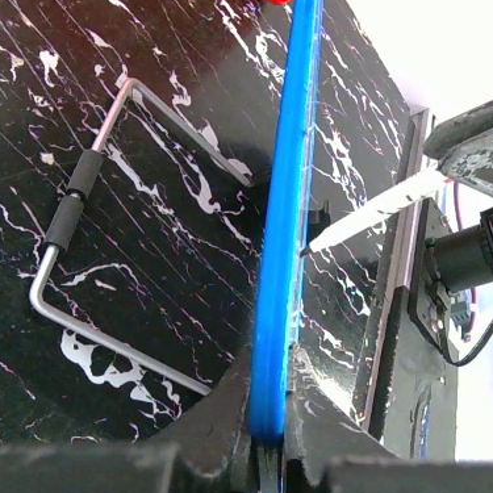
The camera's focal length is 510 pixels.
The marker lies ahead of the gripper tips, along the gripper axis, by 8.8cm.
To line up with the marker, the gripper must shift right.
